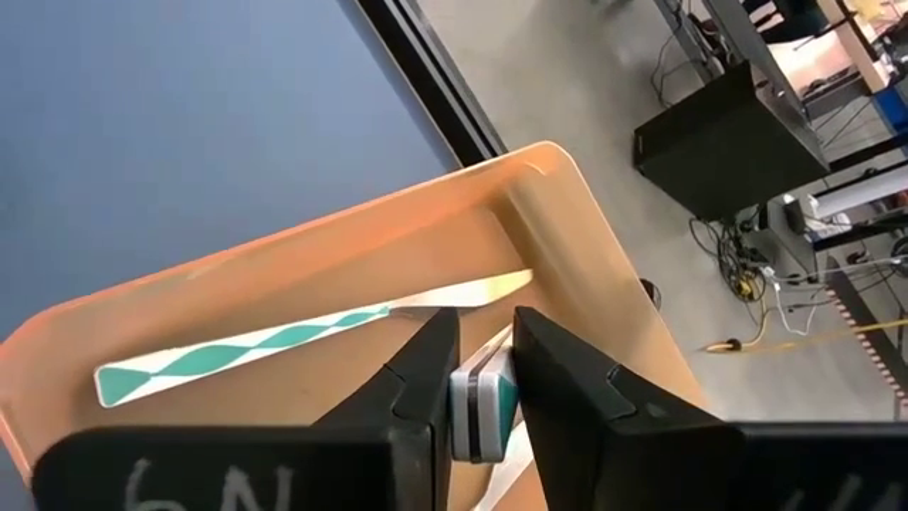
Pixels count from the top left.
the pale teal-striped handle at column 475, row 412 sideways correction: Left: 6 mm
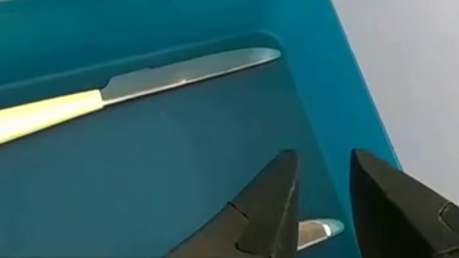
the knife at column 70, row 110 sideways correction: Left: 132 mm
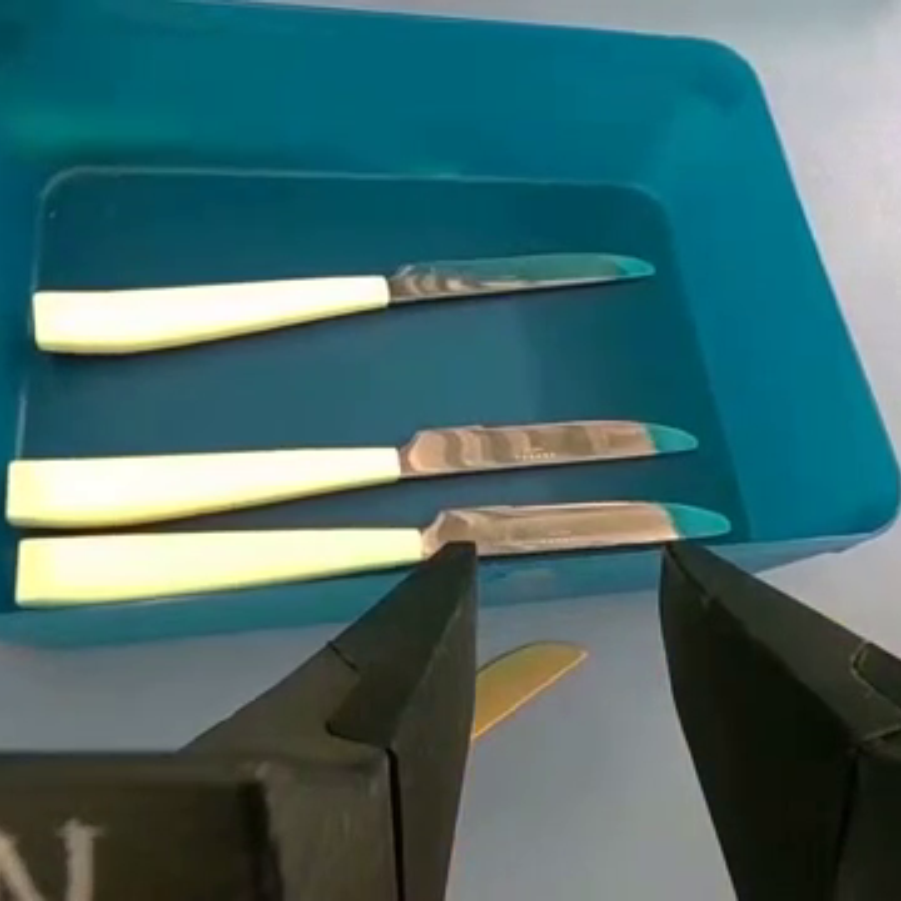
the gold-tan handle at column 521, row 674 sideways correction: Left: 8 mm
